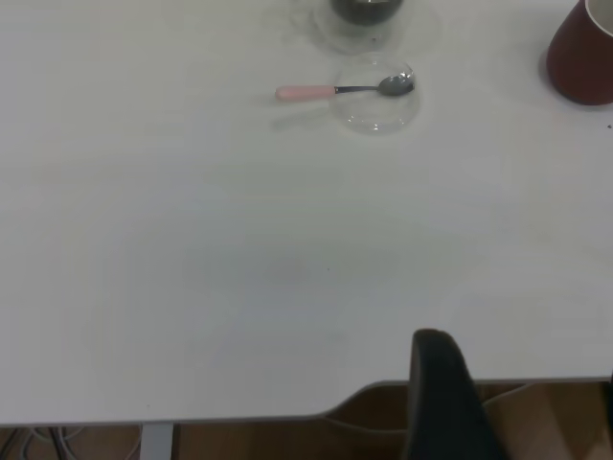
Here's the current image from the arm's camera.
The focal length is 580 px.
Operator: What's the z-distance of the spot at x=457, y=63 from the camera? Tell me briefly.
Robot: The estimated depth of the spot at x=457, y=63 from the camera is 59.7 cm.
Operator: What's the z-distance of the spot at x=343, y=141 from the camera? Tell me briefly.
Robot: The estimated depth of the spot at x=343, y=141 from the camera is 55.4 cm.
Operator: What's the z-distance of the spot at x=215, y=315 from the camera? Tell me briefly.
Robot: The estimated depth of the spot at x=215, y=315 from the camera is 48.0 cm.
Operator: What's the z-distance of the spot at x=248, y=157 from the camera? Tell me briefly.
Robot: The estimated depth of the spot at x=248, y=157 from the camera is 54.3 cm.
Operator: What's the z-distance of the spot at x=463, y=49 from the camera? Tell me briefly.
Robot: The estimated depth of the spot at x=463, y=49 from the camera is 60.5 cm.
